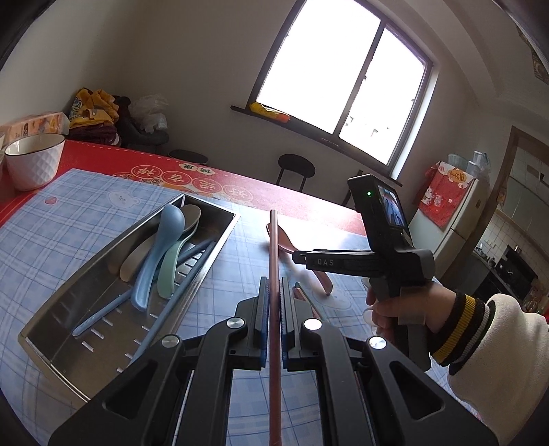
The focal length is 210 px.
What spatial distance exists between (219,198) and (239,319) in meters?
0.36

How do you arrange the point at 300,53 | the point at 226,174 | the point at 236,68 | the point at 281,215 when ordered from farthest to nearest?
the point at 300,53 → the point at 236,68 → the point at 226,174 → the point at 281,215

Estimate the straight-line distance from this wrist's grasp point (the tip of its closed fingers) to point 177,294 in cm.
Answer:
10.8

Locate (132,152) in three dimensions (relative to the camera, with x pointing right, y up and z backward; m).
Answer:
(-0.382, 0.205, -0.456)

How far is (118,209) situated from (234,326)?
285 millimetres

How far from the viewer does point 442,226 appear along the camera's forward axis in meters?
1.38

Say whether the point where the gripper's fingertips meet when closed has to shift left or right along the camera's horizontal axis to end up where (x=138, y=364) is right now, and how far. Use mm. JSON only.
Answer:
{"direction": "left", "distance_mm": 44}

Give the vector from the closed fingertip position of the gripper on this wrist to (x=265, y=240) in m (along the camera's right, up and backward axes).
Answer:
(-0.012, 0.015, -0.213)

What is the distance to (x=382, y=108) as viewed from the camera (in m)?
1.41

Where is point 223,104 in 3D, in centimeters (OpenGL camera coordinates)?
(-28.5, 71.9, -106.1)

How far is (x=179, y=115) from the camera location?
3.347ft

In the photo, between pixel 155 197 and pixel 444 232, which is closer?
pixel 155 197

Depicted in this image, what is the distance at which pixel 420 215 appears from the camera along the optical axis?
1.63m

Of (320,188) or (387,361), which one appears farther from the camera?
(320,188)

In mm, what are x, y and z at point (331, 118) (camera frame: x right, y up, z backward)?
(434, 816, -1378)

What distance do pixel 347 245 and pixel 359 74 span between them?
1.51 m

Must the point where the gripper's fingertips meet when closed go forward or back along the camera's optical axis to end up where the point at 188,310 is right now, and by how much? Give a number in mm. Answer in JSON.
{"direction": "forward", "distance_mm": 47}

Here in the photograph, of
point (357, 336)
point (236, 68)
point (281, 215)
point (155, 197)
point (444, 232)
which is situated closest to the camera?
point (357, 336)

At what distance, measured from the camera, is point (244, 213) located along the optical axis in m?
0.40

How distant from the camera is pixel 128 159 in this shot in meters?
0.41

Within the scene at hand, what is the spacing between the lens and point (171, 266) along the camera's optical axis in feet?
0.63

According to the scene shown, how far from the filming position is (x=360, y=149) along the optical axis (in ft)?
5.04

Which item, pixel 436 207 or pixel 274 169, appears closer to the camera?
pixel 274 169

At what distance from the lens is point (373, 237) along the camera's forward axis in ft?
0.59

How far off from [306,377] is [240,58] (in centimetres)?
139.0

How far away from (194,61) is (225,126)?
47.7 centimetres

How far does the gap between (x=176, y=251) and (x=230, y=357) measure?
172 mm
